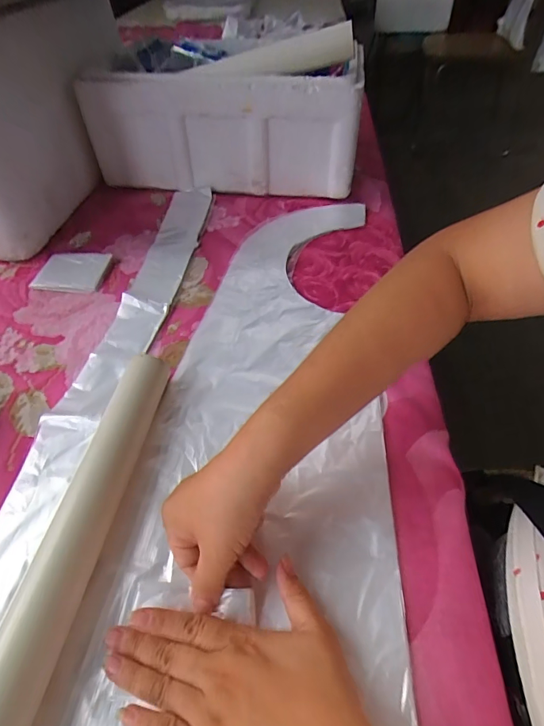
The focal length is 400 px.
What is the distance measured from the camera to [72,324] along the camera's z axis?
0.455 metres

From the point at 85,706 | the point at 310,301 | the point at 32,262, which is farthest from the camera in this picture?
the point at 32,262

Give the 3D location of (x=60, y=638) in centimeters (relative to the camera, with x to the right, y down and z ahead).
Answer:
(-13.8, 18.0, 26.3)

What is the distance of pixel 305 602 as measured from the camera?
0.851 ft

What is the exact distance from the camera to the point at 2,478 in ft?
1.115

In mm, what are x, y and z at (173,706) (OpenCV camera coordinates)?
(-56, 195, 230)

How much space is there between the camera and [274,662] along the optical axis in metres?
0.231

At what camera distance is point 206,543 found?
25.2 centimetres

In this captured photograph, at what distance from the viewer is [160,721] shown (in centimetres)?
22.4

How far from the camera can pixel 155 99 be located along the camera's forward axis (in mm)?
519

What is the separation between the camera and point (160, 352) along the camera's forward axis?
1.380 feet

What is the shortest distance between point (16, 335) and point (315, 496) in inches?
14.25

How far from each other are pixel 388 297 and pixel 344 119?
383 millimetres

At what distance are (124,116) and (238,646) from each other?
0.616m

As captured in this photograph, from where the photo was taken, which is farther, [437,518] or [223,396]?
[223,396]

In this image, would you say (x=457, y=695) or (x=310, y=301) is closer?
(x=457, y=695)

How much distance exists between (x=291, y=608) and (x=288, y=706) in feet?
0.170

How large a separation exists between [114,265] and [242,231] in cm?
17.9

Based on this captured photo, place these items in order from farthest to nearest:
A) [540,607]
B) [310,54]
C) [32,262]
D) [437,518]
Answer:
[310,54] > [32,262] > [437,518] > [540,607]

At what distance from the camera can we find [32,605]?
26.4 centimetres

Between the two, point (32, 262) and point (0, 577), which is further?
point (32, 262)

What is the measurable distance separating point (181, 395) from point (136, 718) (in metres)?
0.230

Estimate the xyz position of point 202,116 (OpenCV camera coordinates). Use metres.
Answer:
(-0.095, -0.335, 0.549)
